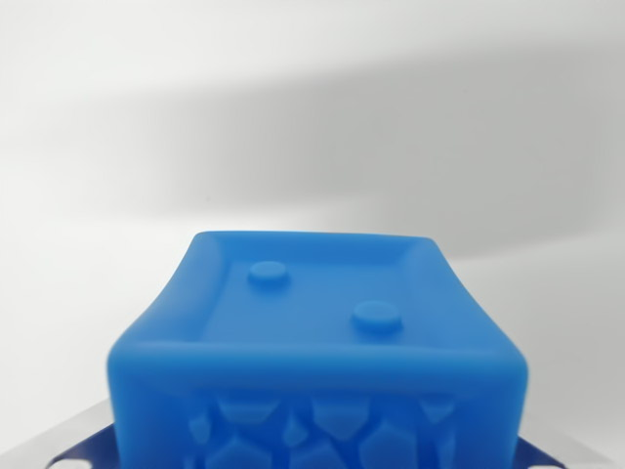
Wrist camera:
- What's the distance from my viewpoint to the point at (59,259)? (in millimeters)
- Maybe 207 millimeters.
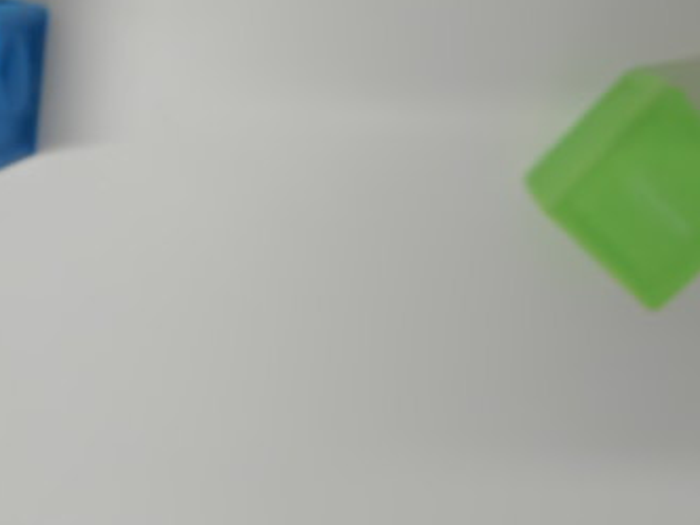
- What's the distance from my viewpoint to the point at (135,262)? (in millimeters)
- Maybe 407 millimeters.
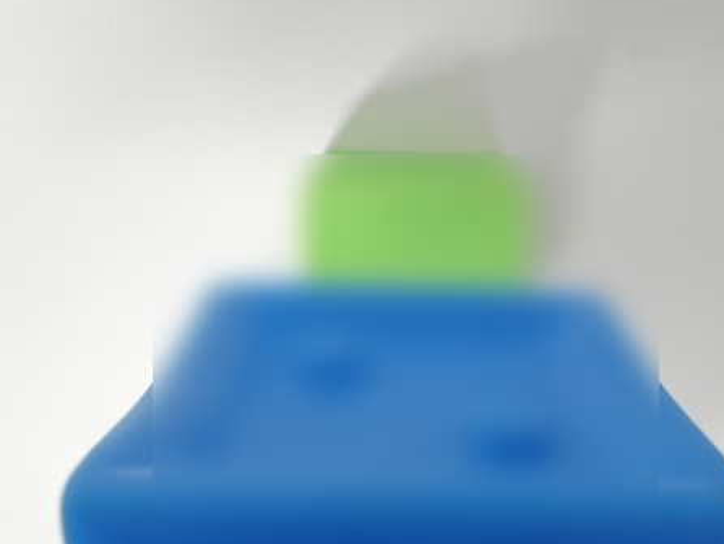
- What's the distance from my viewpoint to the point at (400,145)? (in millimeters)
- Maybe 241 millimeters.
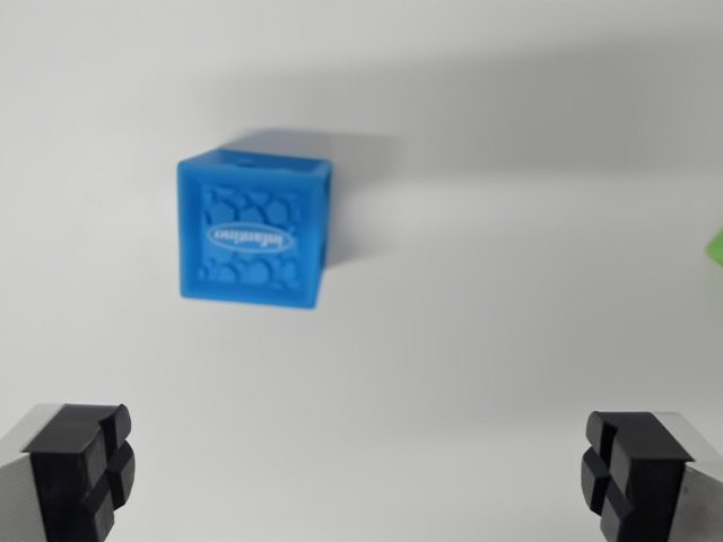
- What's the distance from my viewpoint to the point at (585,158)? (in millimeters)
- Maybe 260 millimeters.
